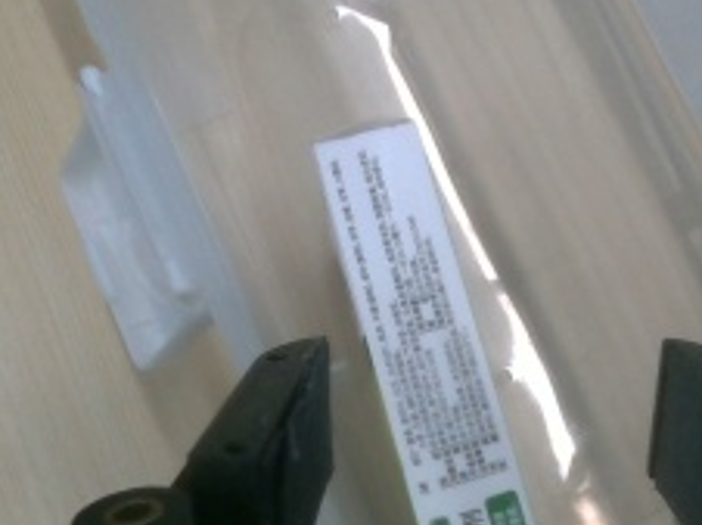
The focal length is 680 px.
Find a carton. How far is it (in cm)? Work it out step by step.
Position in the image: (433, 420)
Opposite edges: (390, 424), (494, 394)
Span in pixels = sqrt((494 - 390)^2 + (424 - 394)^2) = 108 px
Real span ≈ 2.6 cm
Distance from the camera = focal length * real span / span in pixels = 680 * 2.6 / 108 = 16.4 cm
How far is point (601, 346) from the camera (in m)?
0.267
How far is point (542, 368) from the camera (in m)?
0.265
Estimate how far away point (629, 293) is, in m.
0.271
